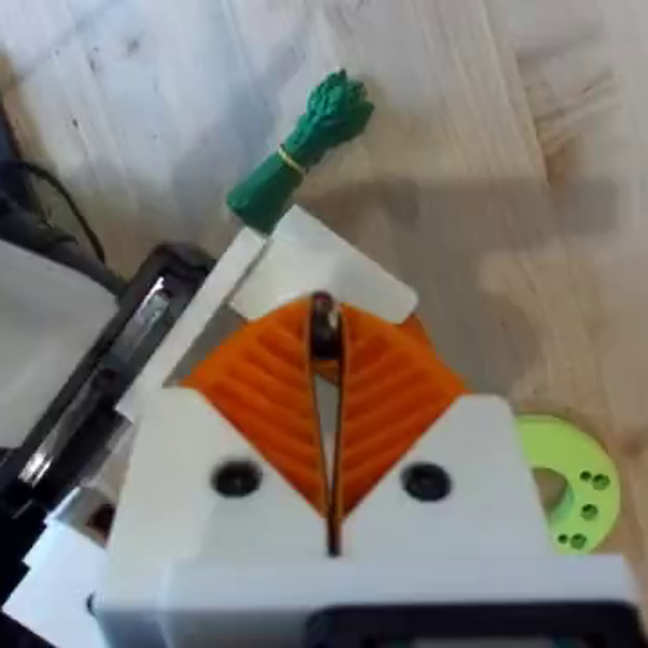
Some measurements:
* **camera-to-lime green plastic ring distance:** 39 centimeters
